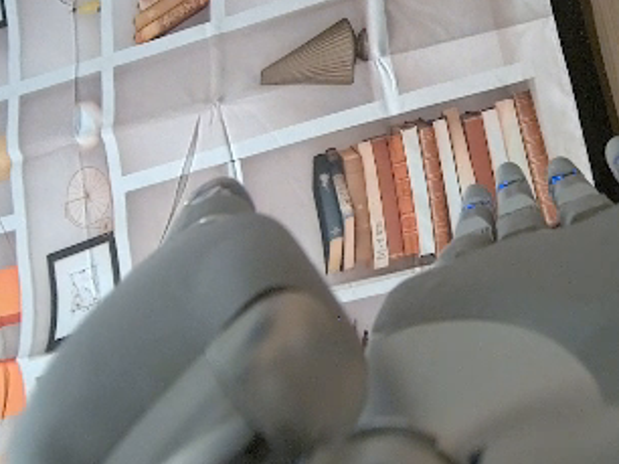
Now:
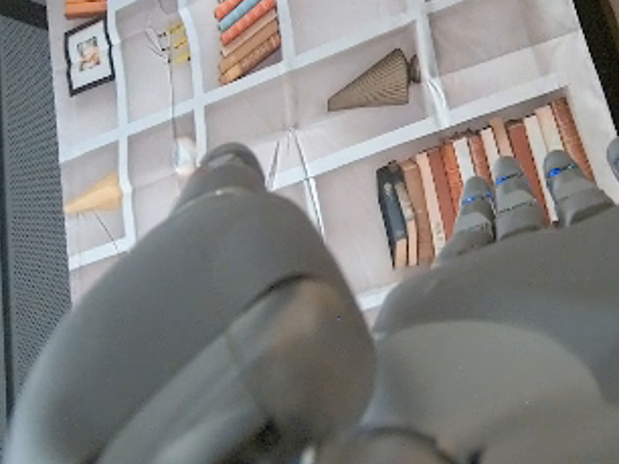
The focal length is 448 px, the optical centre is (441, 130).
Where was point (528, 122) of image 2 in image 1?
[487, 116]
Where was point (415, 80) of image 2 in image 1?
[362, 57]
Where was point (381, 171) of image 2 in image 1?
[318, 159]
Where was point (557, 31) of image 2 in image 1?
[526, 15]
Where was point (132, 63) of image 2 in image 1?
[28, 9]
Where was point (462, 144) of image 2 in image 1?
[411, 135]
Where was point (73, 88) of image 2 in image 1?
out of view
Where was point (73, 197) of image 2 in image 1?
out of view
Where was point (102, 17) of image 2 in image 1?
out of view
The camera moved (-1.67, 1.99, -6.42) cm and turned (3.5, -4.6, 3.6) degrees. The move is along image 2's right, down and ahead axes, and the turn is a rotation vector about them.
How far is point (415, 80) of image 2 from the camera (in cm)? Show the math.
In image 1: (362, 57)
Lens distortion: small, but non-square pixels can throw off triangulation
Depth by eye ≈ 57.3 cm
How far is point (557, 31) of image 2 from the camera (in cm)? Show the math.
In image 1: (526, 15)
Lens distortion: small, but non-square pixels can throw off triangulation
Depth by eye ≈ 53.1 cm
